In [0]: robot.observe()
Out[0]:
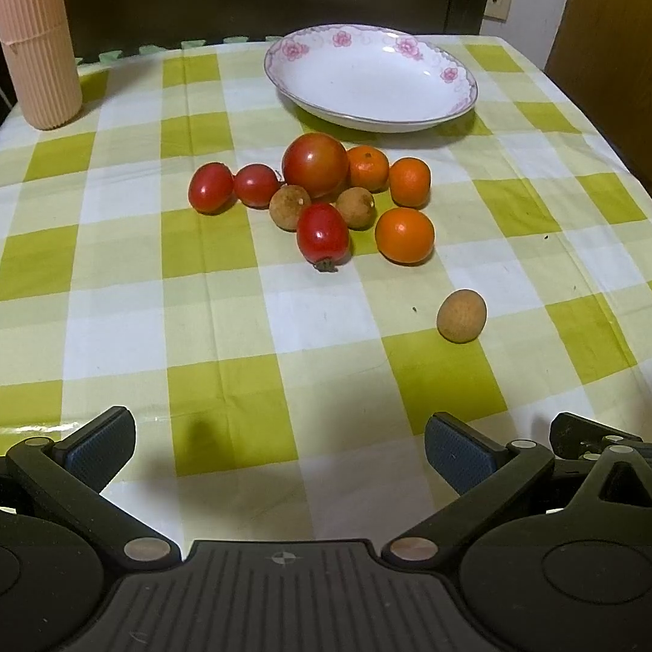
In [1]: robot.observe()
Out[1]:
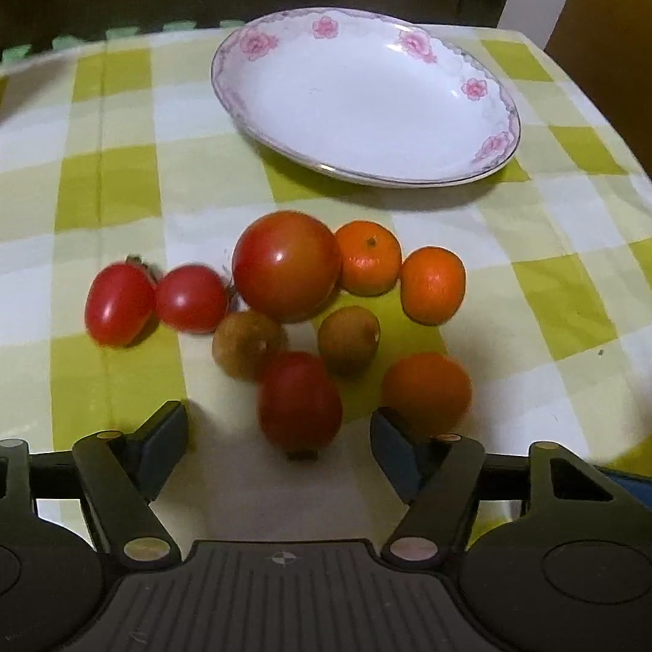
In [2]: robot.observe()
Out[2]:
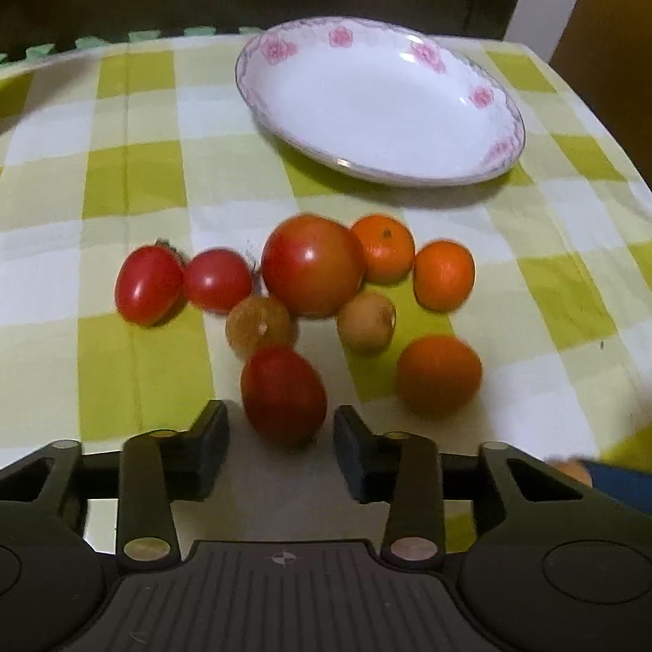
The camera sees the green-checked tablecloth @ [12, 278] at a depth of 188 mm.
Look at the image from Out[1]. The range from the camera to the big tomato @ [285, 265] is 162 mm.
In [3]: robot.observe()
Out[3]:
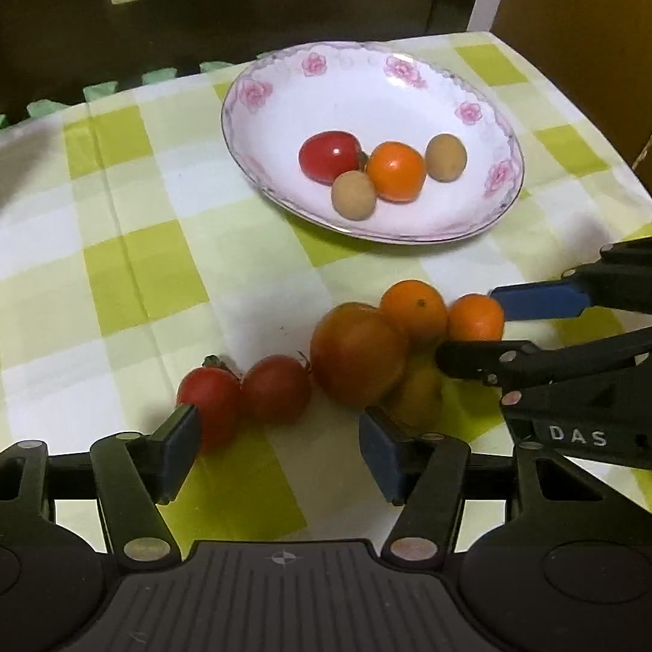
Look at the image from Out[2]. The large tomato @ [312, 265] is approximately 41 mm in width.
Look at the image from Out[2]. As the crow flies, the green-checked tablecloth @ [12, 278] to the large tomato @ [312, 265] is 141 mm.
